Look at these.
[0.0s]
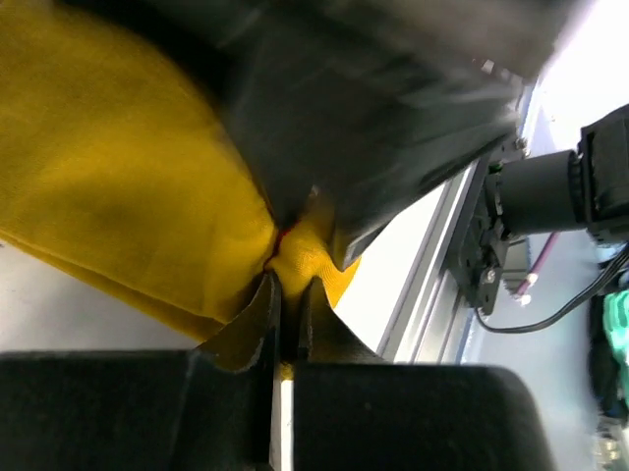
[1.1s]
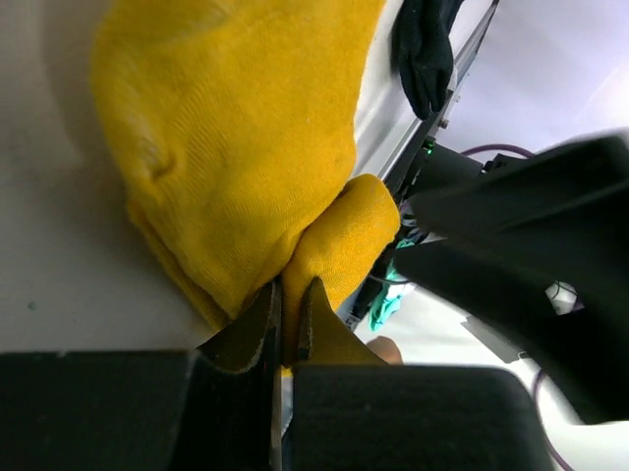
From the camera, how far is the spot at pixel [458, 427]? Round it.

0.03 m

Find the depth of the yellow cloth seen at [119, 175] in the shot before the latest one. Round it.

0.12 m

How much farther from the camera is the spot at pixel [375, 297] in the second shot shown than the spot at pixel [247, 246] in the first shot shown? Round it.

0.61 m

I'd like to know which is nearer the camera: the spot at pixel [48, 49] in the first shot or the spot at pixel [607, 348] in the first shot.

The spot at pixel [48, 49] in the first shot

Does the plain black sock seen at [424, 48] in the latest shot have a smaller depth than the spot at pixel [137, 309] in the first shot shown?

Nope

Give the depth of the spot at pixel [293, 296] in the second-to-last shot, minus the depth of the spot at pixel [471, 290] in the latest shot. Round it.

-0.07 m

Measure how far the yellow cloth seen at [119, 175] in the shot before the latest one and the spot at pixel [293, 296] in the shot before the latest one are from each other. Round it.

0.07 m

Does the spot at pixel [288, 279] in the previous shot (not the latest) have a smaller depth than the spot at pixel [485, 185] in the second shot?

Yep

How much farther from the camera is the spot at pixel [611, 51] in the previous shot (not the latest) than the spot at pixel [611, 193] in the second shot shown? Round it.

0.31 m

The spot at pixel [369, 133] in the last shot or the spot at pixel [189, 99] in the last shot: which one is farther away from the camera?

The spot at pixel [369, 133] in the last shot

